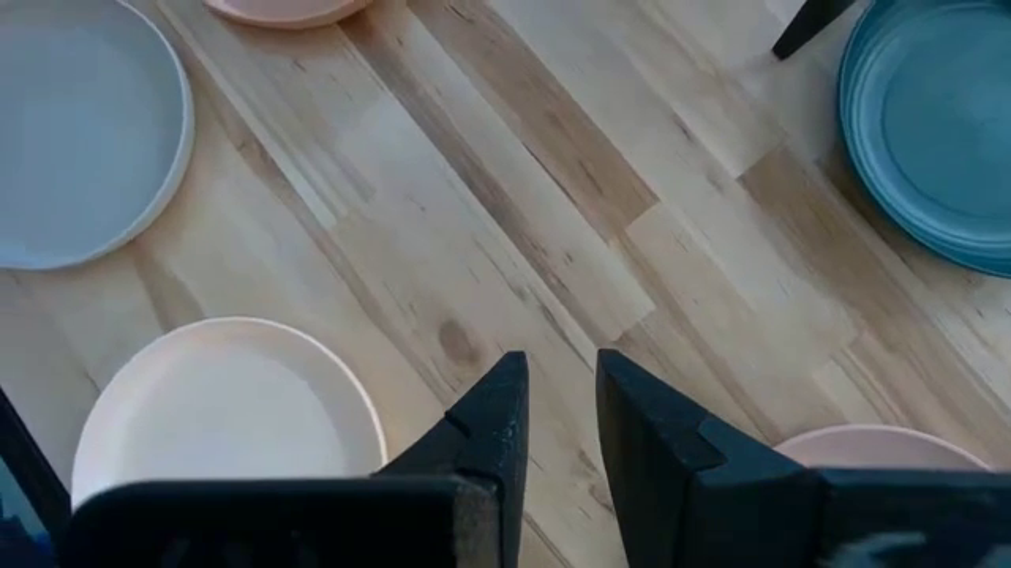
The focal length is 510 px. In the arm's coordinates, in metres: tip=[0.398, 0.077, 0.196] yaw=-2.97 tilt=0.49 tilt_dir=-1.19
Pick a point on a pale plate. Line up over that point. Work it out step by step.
Pale plate: pixel (233, 403)
Going straight down, the gripper lands at: (569, 355)
Gap right in the picture ≈ -0.208 m
Gap up in the picture ≈ -0.031 m
Picture right, in the arm's axes = (cos(yaw), sin(yaw)) = (cos(-2.97), sin(-2.97)) = (-0.985, -0.171)
Picture up, in the arm's axes = (-sin(yaw), cos(yaw)) = (0.171, -0.985)
Move = gap right * picture right + gap up * picture up = -0.208 * (-0.985, -0.171) + (-0.031) * (0.171, -0.985) = (0.200, 0.066) m
New position = tip + move = (0.398, 0.077) + (0.200, 0.066) = (0.598, 0.143) m
Distance to move = sqrt(0.200^2 + 0.066^2) = 0.211 m
Lined up to begin with (within 0.02 m)? 0.211 >= 0.02, so no
